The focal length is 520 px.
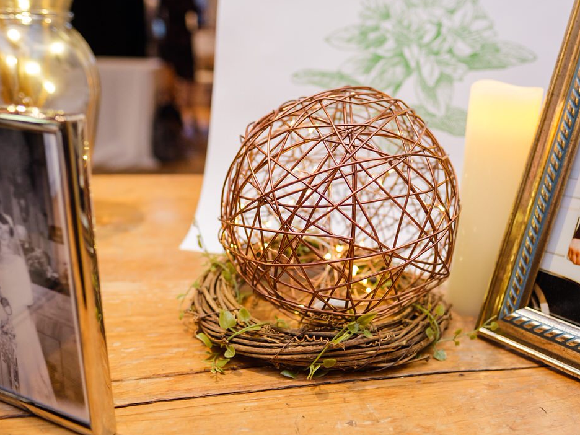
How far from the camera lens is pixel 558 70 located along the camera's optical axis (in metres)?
0.50

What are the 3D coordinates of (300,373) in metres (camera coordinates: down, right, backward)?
(0.15, 0.01, -0.51)

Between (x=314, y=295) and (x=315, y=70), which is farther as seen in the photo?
(x=315, y=70)

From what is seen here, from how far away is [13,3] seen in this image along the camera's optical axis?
698mm

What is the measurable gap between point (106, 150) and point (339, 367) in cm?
256

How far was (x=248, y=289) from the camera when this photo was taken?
666mm

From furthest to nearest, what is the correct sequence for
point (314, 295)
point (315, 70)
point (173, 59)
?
point (173, 59), point (315, 70), point (314, 295)

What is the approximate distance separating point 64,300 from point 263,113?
24.0 inches

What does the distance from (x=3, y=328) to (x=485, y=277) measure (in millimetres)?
498

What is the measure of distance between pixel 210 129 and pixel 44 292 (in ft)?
2.02

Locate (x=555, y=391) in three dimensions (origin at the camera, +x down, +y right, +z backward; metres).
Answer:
(0.16, 0.25, -0.48)

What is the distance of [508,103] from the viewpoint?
55 cm

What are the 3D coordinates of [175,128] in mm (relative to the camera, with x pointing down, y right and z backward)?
(-573, -735, -3346)

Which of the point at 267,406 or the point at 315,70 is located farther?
the point at 315,70

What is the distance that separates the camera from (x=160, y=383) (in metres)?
0.49

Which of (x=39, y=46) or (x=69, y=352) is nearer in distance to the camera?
(x=69, y=352)

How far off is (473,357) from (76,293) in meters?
0.39

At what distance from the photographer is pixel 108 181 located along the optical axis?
1164 millimetres

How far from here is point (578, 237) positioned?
19.8 inches

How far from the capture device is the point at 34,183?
357 mm

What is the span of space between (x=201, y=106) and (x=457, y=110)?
3893 mm

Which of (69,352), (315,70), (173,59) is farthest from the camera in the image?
(173,59)

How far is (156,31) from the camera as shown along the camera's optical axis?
4.54 meters
